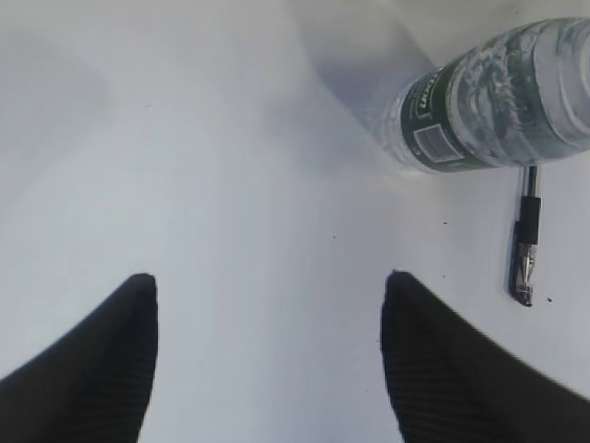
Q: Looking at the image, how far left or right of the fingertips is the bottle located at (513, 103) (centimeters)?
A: right: 9.7 cm
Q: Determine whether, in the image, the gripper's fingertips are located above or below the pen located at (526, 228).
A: below
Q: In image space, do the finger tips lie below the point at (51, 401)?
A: no
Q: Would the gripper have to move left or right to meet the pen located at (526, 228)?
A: right
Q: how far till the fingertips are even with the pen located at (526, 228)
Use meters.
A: about 0.193 m
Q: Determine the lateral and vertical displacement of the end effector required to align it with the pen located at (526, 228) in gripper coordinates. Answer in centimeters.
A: right: 16.5 cm / down: 7.6 cm
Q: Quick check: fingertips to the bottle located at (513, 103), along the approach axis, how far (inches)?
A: about 4.0 in
